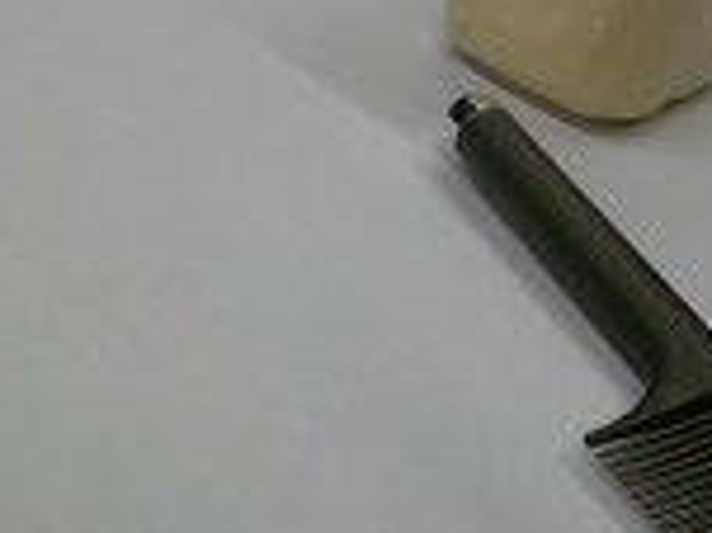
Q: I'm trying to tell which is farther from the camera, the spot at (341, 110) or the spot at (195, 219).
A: spot at (341, 110)
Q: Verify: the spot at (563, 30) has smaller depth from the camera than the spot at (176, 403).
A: No
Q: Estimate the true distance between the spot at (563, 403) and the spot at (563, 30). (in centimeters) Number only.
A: 12.9
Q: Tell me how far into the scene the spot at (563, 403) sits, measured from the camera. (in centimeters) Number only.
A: 24.0
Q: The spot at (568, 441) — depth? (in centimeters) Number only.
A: 23.2
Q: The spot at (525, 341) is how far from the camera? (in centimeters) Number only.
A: 25.4
